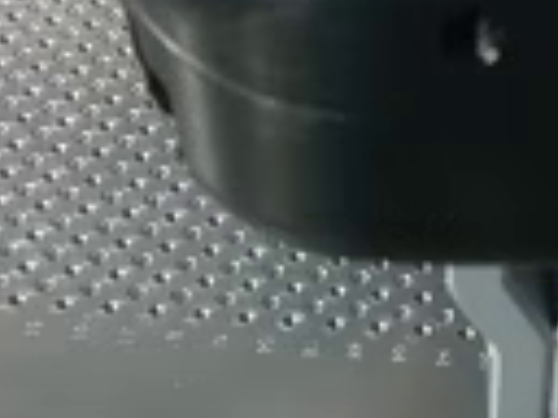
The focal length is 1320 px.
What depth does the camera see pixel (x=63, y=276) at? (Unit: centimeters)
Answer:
61.3 centimeters
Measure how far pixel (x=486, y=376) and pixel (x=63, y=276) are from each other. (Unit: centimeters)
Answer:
19.5 centimeters
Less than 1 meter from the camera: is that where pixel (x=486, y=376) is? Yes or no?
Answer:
Yes
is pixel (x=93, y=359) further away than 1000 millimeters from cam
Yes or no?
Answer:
No
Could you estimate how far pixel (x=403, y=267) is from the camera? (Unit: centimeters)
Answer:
62.2 centimeters
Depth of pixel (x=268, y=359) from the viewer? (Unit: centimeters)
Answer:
58.1 centimeters
